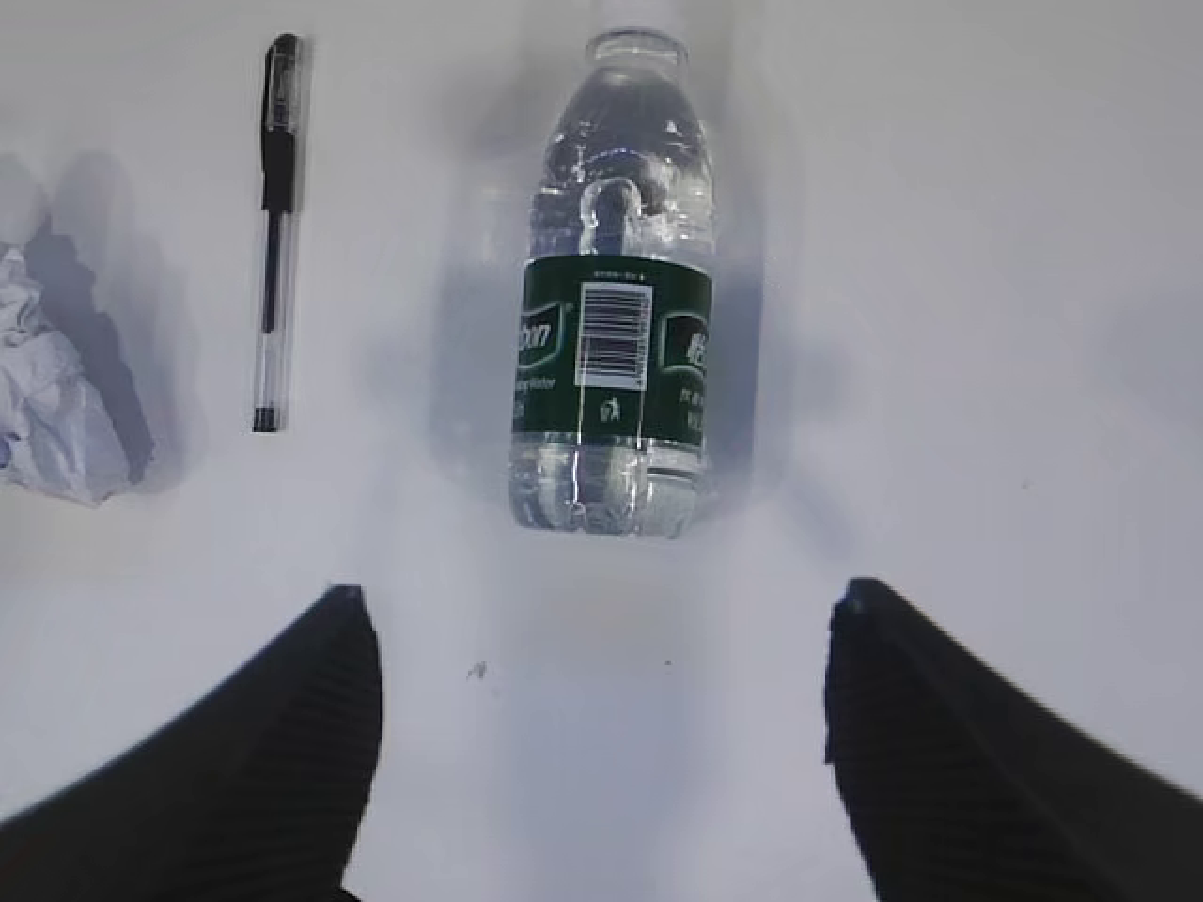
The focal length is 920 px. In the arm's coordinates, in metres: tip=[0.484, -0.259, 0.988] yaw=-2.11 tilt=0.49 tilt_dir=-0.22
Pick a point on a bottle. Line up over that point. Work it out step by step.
Bottle: at (608, 451)
Where the gripper would land: (672, 517)
Gap right in the picture ≈ -0.018 m
Gap up in the picture ≈ 0.020 m
Picture right, in the arm's axes = (cos(yaw), sin(yaw)) = (cos(-2.11), sin(-2.11)) = (-0.513, -0.858)
Picture up, in the arm's axes = (-sin(yaw), cos(yaw)) = (0.858, -0.513)
Move = gap right · picture right + gap up · picture up = -0.018 · (-0.513, -0.858) + 0.020 · (0.858, -0.513) = (0.026, 0.005) m
Goal = tip + move = (0.484, -0.259) + (0.026, 0.005) = (0.510, -0.254) m
Length of the move = √(0.026² + 0.005²) = 0.026 m
Already lined up (within 0.02 m)? 0.026 ≥ 0.02, so no
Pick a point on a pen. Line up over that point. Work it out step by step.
Pen: at (282, 74)
Where the gripper would land: (672, 517)
Gap right in the picture ≈ -0.148 m
Gap up in the picture ≈ 0.162 m
Picture right, in the arm's axes = (cos(yaw), sin(yaw)) = (cos(-2.11), sin(-2.11)) = (-0.513, -0.858)
Picture up, in the arm's axes = (-sin(yaw), cos(yaw)) = (0.858, -0.513)
Move = gap right · picture right + gap up · picture up = -0.148 · (-0.513, -0.858) + 0.162 · (0.858, -0.513) = (0.215, 0.044) m
Goal = tip + move = (0.484, -0.259) + (0.215, 0.044) = (0.699, -0.215) m
Length of the move = √(0.215² + 0.044²) = 0.219 m
Already lined up (within 0.02 m)? 0.219 ≥ 0.02, so no
